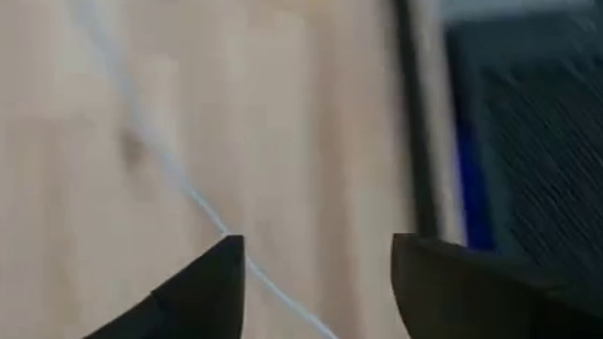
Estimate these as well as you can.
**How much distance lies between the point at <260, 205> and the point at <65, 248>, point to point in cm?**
About 14.7 cm.

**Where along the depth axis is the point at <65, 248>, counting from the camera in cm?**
I'd say 32.7 cm.

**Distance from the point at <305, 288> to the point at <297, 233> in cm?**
Approximately 4.2 cm.

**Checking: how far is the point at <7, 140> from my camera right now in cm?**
Around 32.5 cm.

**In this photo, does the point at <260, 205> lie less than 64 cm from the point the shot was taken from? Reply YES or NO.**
YES

